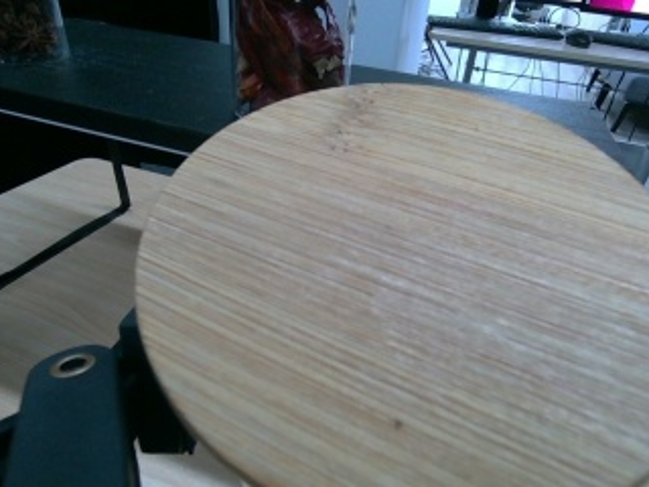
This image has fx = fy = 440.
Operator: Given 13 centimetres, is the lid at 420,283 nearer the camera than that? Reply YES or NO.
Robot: YES
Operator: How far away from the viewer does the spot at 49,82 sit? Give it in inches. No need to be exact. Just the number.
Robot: 9
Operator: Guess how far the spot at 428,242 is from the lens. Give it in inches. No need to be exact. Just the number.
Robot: 3
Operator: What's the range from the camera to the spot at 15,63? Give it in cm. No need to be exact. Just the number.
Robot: 26
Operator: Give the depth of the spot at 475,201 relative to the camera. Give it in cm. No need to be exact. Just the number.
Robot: 8
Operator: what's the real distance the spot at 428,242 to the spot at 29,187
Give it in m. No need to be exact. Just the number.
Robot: 0.55
